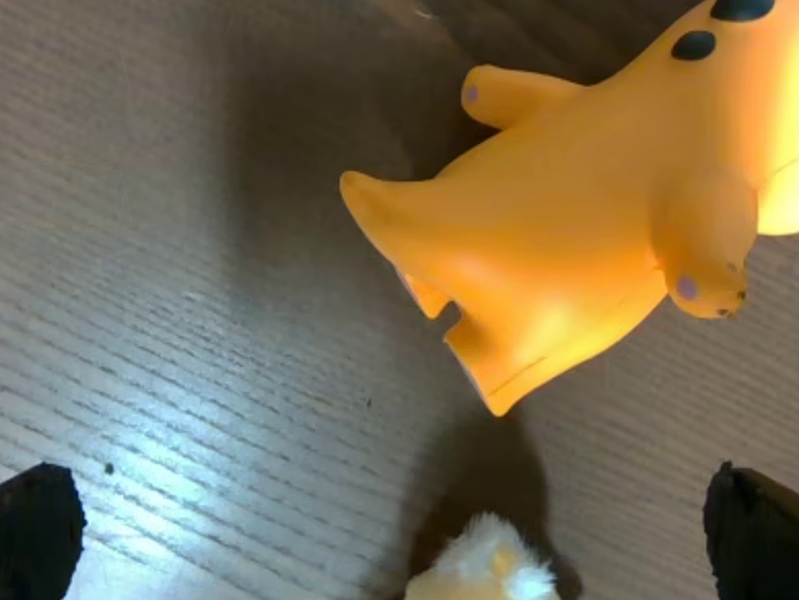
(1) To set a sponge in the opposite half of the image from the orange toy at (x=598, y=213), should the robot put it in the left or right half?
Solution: Left.
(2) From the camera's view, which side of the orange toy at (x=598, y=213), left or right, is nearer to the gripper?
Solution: Left.
